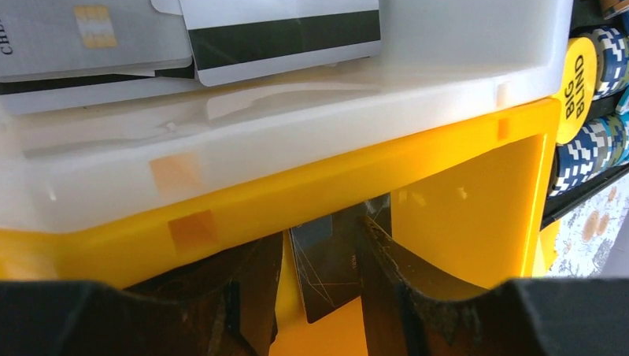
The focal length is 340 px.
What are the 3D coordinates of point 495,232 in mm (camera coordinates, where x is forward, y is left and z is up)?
(133, -72, -22)

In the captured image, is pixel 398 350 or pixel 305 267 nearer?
pixel 398 350

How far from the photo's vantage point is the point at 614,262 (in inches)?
18.05

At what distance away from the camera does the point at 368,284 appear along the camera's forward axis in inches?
4.18

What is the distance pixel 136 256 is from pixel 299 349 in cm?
12.9

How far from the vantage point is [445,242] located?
0.16m

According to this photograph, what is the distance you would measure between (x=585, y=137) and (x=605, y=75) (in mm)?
34

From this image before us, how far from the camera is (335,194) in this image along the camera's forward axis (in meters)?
0.07

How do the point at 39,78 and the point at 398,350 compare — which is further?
the point at 39,78

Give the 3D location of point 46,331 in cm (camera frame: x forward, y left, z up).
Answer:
(3.1, 2.4, -1.4)

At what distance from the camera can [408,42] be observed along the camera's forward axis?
0.482 feet

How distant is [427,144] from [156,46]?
0.09m

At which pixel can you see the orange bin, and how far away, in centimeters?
(455, 193), 14.4 centimeters

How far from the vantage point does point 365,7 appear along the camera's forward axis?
5.80 inches

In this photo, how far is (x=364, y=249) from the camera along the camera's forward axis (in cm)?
11.5

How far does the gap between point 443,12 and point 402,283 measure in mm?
108

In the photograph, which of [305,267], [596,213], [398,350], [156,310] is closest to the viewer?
[156,310]

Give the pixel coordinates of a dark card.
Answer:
[330, 264]

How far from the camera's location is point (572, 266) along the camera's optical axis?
15.25 inches
